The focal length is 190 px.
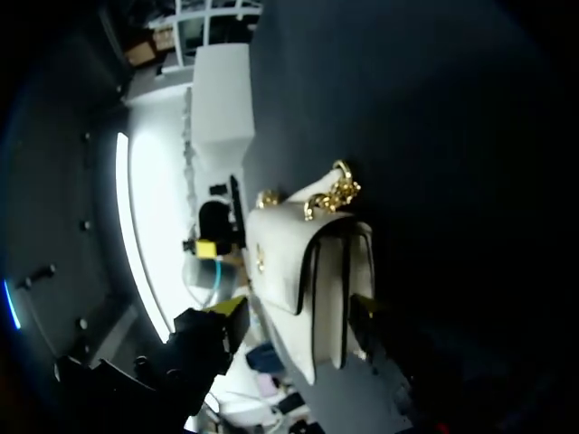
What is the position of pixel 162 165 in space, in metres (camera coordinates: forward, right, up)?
(2.074, -1.882, 0.832)

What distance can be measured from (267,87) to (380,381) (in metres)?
0.41

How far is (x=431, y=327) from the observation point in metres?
0.08

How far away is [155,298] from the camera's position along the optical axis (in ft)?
7.20

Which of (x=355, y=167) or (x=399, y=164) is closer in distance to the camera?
(x=399, y=164)

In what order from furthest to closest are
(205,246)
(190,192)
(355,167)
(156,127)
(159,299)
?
(159,299) → (156,127) → (190,192) → (205,246) → (355,167)

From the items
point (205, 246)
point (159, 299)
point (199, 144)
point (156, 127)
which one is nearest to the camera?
point (205, 246)

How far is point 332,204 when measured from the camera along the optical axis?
4.91 inches

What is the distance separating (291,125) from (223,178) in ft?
6.85

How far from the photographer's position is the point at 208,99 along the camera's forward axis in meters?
0.34

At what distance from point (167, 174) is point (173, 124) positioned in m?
0.77

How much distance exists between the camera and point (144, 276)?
2116 mm

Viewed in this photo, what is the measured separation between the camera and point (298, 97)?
0.554 ft

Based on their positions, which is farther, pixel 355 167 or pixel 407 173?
pixel 355 167

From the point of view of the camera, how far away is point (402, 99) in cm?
7.1

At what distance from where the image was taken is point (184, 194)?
2180 mm

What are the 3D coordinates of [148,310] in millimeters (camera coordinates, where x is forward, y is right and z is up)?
(2064, -2302, -1310)

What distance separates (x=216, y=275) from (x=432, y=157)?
22.75 inches

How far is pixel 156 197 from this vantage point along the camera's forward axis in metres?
2.10

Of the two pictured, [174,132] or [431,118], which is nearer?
[431,118]

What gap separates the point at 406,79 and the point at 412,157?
42 mm

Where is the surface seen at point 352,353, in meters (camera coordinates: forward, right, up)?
(0.160, 0.055, -0.132)

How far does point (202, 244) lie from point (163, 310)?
3.11m
